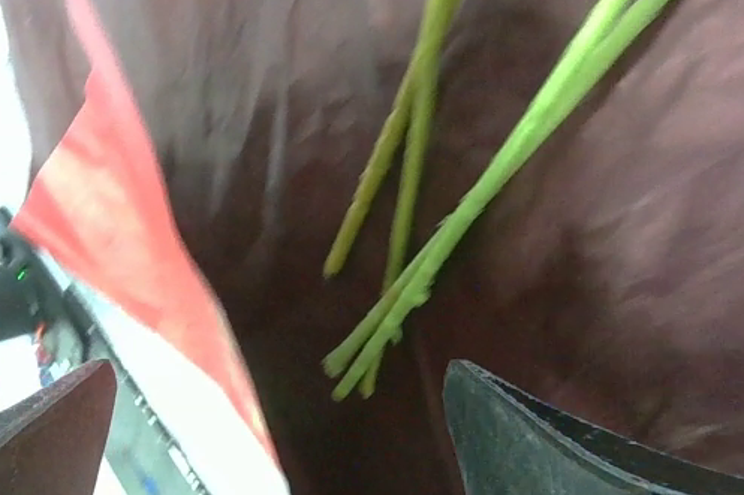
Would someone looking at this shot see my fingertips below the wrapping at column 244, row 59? yes
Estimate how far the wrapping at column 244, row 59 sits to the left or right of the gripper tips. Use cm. left 1.3 centimeters
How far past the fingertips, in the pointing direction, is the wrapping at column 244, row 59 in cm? 13.1 centimeters
